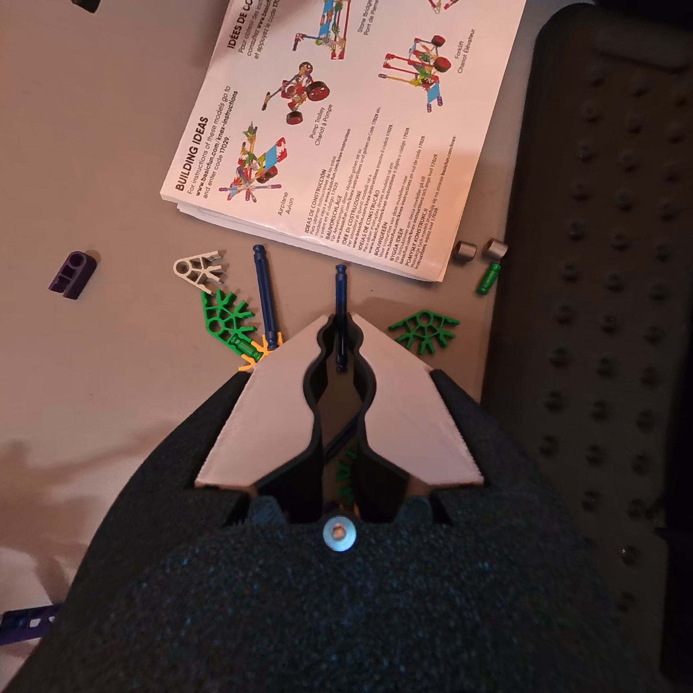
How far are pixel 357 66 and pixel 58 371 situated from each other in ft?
0.714

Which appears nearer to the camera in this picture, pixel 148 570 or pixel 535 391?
pixel 148 570

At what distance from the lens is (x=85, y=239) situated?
0.150 meters

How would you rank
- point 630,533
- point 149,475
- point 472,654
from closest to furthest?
point 472,654, point 149,475, point 630,533

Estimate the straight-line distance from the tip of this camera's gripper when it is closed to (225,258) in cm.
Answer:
7.2

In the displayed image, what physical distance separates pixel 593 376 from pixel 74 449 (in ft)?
0.851

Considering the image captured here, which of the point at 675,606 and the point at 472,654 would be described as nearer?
the point at 472,654

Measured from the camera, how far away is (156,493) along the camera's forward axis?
0.200 feet

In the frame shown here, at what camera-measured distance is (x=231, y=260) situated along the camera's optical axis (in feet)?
0.508

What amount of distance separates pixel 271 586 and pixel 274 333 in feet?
0.371

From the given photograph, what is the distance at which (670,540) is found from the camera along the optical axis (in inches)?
5.57

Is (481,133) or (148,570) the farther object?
(481,133)

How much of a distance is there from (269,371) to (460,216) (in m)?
0.127

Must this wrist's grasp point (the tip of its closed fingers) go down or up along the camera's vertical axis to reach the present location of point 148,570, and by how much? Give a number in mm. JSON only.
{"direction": "down", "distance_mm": 54}

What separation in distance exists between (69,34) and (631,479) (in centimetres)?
36.8

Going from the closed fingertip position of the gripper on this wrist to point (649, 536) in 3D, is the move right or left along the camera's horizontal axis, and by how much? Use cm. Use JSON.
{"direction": "right", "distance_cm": 14.5}

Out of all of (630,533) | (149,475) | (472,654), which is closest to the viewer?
(472,654)

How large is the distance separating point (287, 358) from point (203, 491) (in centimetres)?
4.9

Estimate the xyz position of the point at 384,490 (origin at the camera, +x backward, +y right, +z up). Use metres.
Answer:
(-0.072, 0.010, -0.036)

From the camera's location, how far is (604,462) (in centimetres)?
14.1

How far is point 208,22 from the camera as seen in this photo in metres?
0.161

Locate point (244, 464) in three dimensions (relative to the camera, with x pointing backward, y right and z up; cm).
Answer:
(-6.7, -2.3, -2.7)

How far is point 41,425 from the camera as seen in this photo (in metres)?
0.144

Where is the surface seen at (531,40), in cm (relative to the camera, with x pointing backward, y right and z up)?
(-17.3, 11.0, 18.2)

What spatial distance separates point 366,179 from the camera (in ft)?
0.481

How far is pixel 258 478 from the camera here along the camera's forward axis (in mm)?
64

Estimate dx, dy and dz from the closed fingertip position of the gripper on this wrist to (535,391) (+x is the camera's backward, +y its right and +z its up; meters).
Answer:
(0.009, 0.092, -0.037)
